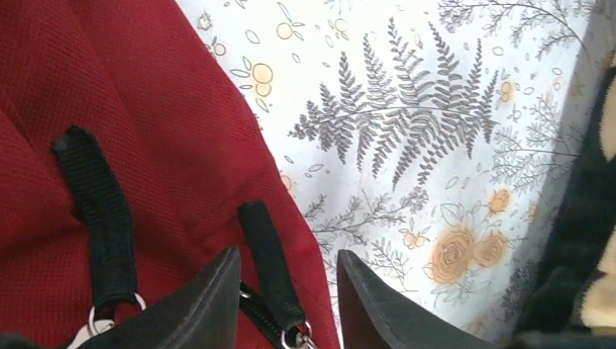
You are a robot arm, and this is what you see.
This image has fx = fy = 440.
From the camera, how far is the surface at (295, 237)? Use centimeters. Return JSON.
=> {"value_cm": 18.0}
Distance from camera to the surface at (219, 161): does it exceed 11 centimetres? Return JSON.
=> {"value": true}
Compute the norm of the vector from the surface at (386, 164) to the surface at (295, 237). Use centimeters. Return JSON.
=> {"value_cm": 11.3}
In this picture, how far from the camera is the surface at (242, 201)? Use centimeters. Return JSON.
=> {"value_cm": 17.6}
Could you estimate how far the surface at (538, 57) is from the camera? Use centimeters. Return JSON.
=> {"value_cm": 31.8}
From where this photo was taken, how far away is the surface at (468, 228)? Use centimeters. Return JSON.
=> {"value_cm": 32.1}
